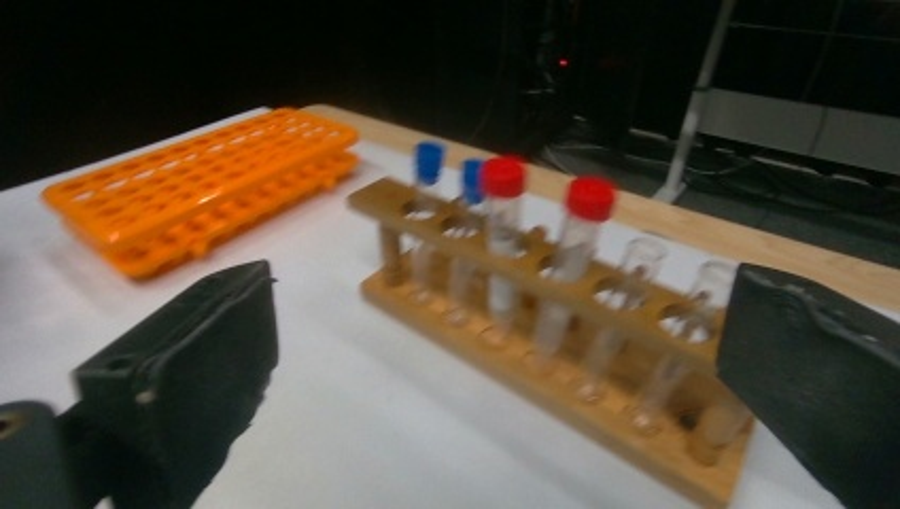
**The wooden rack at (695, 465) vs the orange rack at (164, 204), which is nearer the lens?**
the wooden rack

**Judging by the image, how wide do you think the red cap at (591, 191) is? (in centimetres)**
1.8 centimetres

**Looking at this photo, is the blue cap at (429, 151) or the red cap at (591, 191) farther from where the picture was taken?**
the blue cap

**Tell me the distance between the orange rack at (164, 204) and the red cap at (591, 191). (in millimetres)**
319 millimetres

